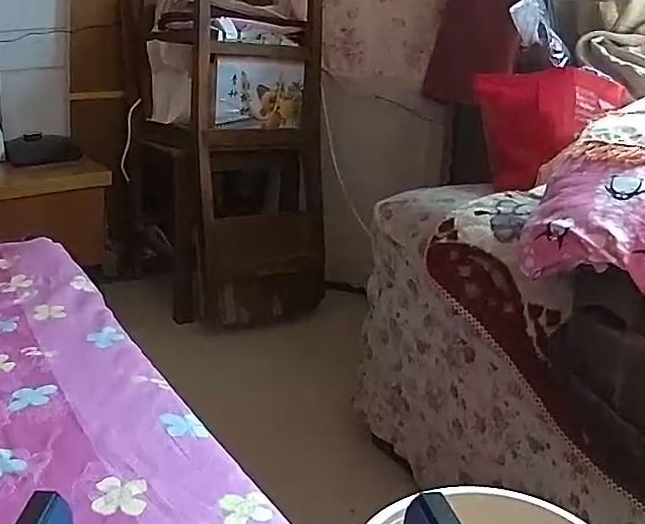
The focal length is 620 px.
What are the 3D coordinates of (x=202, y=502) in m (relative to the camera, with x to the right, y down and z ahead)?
(-0.074, 0.151, 0.361)

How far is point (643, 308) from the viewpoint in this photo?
0.655 m

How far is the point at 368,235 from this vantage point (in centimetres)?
180.4

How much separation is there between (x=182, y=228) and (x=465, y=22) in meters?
0.905

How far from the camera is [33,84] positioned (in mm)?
1587

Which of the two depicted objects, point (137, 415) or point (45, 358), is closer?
point (137, 415)

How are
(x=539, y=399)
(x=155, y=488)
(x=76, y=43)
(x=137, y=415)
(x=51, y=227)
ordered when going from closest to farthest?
(x=155, y=488) < (x=137, y=415) < (x=539, y=399) < (x=51, y=227) < (x=76, y=43)

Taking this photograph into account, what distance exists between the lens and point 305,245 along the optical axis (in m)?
1.644

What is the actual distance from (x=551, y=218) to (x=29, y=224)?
1.217m

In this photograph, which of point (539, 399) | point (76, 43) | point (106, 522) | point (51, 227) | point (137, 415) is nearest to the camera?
point (106, 522)

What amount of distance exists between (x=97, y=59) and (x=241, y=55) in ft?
1.665

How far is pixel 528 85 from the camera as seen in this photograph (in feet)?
3.477

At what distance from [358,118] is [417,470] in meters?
1.035

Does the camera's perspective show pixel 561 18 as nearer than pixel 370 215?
Yes

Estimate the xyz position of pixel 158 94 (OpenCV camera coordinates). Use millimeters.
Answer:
(-442, -476, 1630)

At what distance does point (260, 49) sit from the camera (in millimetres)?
1505

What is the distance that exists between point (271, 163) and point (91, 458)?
51.31 inches

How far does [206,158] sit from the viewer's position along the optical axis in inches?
56.91

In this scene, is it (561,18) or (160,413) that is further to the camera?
(561,18)

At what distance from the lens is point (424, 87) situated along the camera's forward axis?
170.1 centimetres

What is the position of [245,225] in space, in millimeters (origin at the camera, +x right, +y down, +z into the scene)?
(-190, -92, 1522)

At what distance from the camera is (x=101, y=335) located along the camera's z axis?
559 millimetres

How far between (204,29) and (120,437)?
118.3 centimetres
